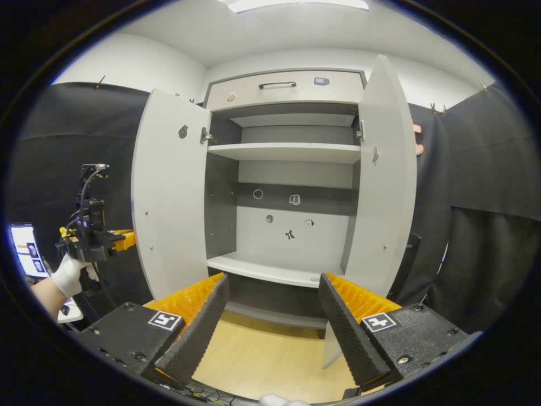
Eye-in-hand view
1. Need depth of point x=274, y=117 from the camera.
a: 36.9 centimeters
b: 61.9 centimeters
c: 22.0 centimeters
d: 13.2 centimeters
b
2. closest to cam between point x=386, y=120 and the cabinet near x=284, y=90?
a: the cabinet near x=284, y=90
b: point x=386, y=120
b
3. In terms of distance from the camera, by what margin does point x=301, y=235 exceed point x=336, y=159?
a: 58.5 centimeters
b: 33.7 centimeters
c: 19.4 centimeters
d: 11.2 centimeters
c
4. how far is point x=336, y=159 from the cabinet near x=284, y=90 in real life
a: 32.9 centimeters
b: 70.6 centimeters
a
5. What's the range from the camera to point x=229, y=247?
a: 158.0 centimeters
b: 82.9 centimeters
b
6. Of point x=364, y=283 and point x=178, y=274, which lies nearer to the camera?
a: point x=364, y=283
b: point x=178, y=274
a
7. Next, the distance between point x=229, y=247 and point x=364, y=283.
a: 67.0 centimeters
b: 140.5 centimeters
c: 32.0 centimeters
a
